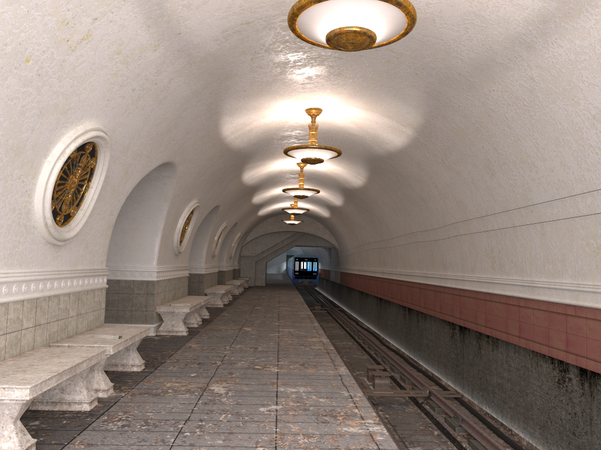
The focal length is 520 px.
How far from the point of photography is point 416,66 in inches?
252

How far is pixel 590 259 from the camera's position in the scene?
5607mm

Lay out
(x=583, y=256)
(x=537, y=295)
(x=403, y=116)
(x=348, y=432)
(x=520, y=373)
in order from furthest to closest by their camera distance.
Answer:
(x=403, y=116) → (x=520, y=373) → (x=537, y=295) → (x=583, y=256) → (x=348, y=432)

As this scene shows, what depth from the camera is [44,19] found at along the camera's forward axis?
137 inches

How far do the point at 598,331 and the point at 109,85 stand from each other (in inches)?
217

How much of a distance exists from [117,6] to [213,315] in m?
9.81

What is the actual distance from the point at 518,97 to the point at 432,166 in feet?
11.5

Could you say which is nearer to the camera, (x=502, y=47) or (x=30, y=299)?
(x=30, y=299)

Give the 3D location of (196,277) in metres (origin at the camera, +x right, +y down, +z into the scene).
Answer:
(-3.06, 1.54, 15.29)

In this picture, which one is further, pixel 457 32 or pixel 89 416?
pixel 457 32

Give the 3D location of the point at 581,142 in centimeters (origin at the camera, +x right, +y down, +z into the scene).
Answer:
(281, -83, 520)

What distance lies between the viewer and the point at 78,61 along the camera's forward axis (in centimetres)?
412

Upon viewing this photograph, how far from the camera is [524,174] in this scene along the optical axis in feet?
21.4

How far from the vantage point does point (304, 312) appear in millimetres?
14413

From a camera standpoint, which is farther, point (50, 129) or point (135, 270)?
point (135, 270)

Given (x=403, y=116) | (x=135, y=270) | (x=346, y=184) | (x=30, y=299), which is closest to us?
(x=30, y=299)

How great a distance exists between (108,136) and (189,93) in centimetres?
144

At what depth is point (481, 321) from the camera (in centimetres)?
864

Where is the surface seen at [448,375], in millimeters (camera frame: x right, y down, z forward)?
(2991, 3038, 10504)

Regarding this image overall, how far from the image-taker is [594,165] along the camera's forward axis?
17.0 feet

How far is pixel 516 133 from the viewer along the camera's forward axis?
6164mm

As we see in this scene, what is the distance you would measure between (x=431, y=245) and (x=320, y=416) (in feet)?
24.0

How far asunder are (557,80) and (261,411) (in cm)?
416
